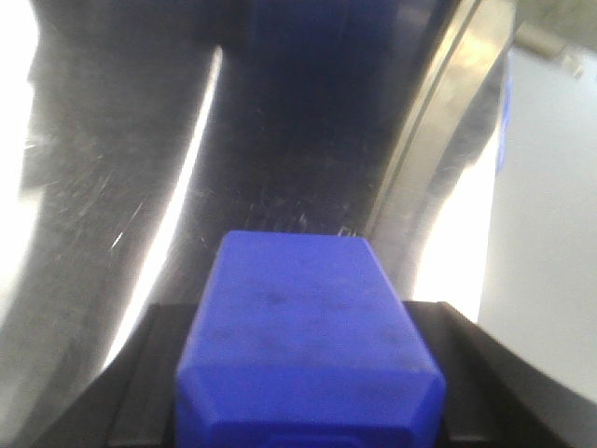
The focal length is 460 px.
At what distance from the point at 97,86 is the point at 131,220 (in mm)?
117

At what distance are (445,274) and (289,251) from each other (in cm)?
21.7

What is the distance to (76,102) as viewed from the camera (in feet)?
1.076

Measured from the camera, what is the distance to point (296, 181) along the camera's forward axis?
31.9cm

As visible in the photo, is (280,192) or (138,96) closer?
(280,192)

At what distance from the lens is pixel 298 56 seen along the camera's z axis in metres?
0.384

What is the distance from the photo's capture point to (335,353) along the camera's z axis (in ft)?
0.240

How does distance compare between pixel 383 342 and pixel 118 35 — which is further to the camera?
pixel 118 35

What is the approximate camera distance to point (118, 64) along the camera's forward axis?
0.352 metres

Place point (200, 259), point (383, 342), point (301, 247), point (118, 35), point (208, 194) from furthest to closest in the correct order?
point (118, 35)
point (208, 194)
point (200, 259)
point (301, 247)
point (383, 342)

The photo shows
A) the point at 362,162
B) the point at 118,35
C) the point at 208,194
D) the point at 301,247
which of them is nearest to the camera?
the point at 301,247

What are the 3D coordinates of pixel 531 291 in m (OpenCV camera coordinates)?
(0.581, 0.207, 1.163)

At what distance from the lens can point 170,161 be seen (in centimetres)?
31.4

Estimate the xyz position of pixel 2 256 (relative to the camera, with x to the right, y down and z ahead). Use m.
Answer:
(-0.170, 0.027, 0.265)

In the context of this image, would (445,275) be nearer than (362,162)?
Yes

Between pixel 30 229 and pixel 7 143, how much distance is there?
0.069 metres

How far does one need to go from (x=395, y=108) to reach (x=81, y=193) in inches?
9.36

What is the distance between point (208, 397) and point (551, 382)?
55mm

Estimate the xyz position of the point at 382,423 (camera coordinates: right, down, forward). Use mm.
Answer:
(12, 30, 64)

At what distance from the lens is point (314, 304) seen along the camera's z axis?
86 millimetres

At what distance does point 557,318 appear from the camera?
44.52 inches

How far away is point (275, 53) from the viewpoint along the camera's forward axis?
0.383 meters

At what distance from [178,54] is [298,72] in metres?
0.096
